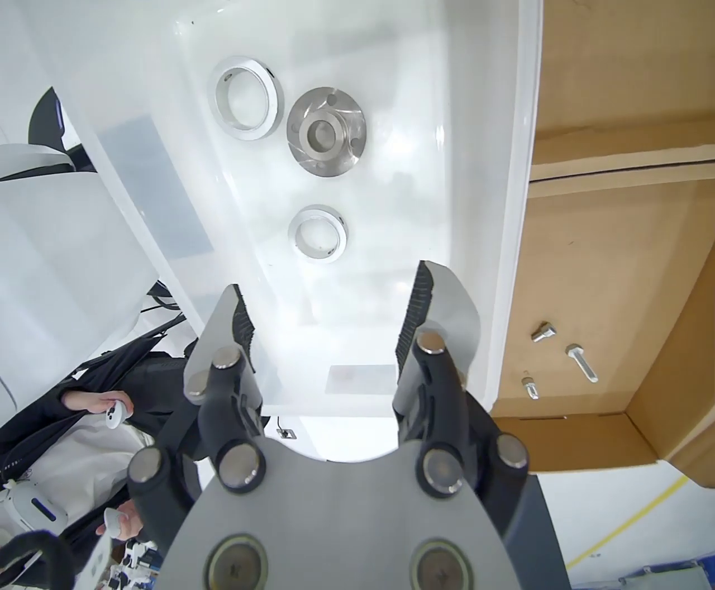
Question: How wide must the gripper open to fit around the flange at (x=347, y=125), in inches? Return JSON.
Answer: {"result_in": 2}

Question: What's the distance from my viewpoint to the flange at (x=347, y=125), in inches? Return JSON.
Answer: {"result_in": 7}

